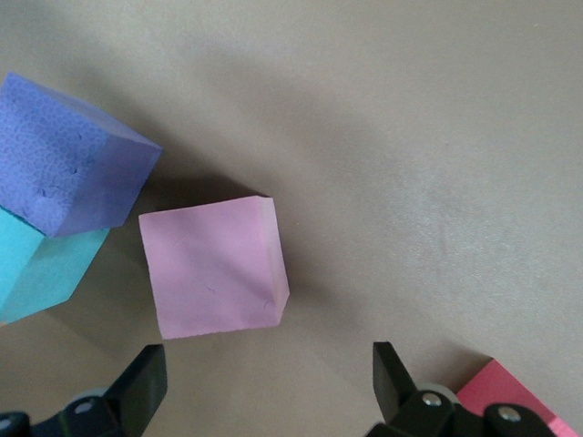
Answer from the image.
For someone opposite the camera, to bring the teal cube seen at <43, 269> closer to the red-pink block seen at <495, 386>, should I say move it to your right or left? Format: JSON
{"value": "left"}
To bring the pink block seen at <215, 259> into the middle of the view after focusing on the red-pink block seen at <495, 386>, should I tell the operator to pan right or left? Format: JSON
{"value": "left"}
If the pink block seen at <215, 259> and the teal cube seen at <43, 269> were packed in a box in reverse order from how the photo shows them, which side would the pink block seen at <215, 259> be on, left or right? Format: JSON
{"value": "left"}
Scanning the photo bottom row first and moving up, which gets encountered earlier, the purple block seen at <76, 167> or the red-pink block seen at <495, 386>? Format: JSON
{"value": "the red-pink block"}
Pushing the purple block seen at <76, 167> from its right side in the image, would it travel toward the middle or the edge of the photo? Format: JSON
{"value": "the edge"}
